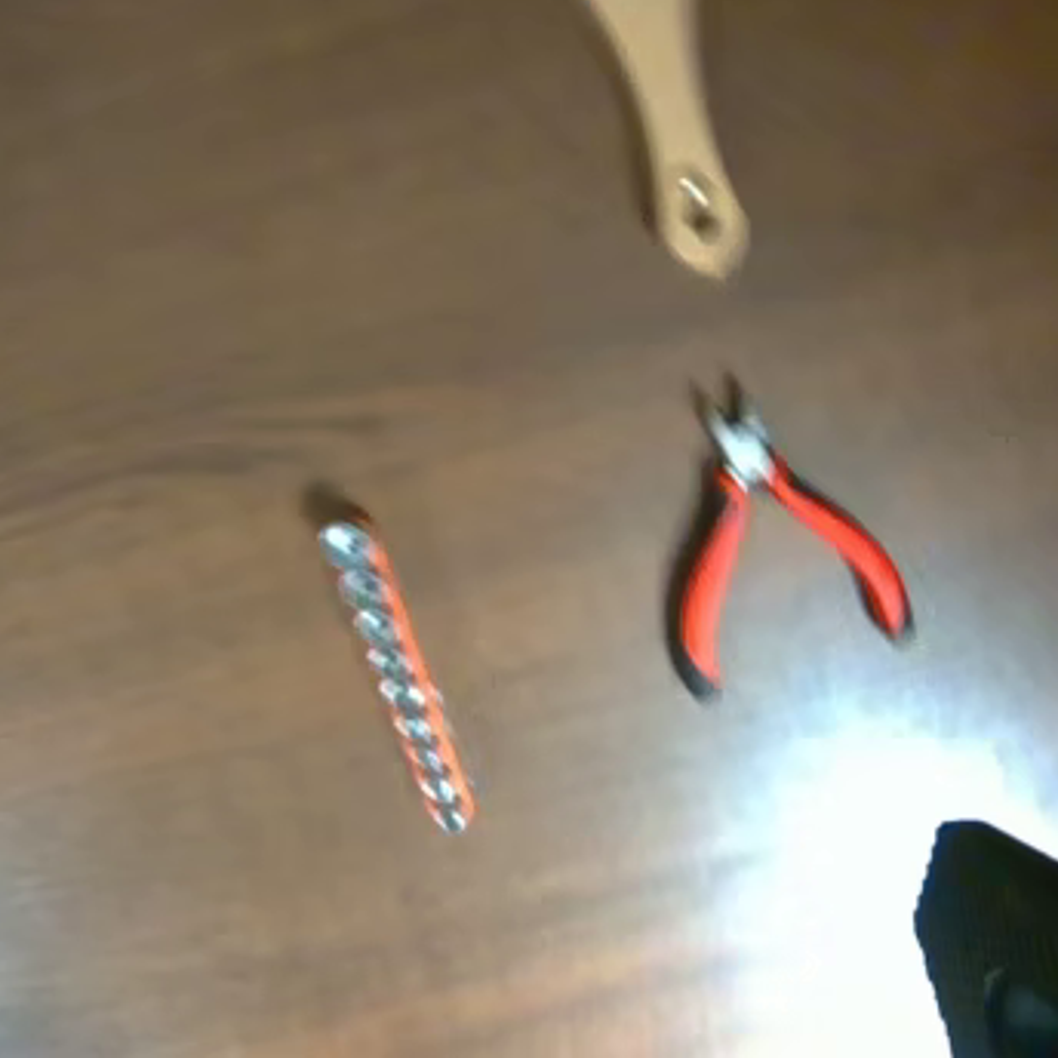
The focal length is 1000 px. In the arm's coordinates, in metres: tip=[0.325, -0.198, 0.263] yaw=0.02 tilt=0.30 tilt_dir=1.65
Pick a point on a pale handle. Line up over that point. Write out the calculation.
Pale handle: at (638, 29)
Going straight down, the gripper lands at: (451, 500)
Gap right in the picture ~ 0.060 m
Gap up in the picture ~ 0.157 m
Picture right, in the arm's axes = (cos(yaw), sin(yaw)) = (cos(0.02), sin(0.02)) = (1.000, 0.020)
Picture up, in the arm's axes = (-sin(yaw), cos(yaw)) = (-0.020, 1.000)
Move = gap right * picture right + gap up * picture up = 0.060 * (1.000, 0.020) + 0.157 * (-0.020, 1.000) = (0.057, 0.158) m
Goal = tip + move = (0.325, -0.198) + (0.057, 0.158) = (0.382, -0.040) m
Length of the move = sqrt(0.057**2 + 0.158**2) = 0.168 m
Lined up before the move (within 0.02 m)? 0.168 >= 0.02, so no
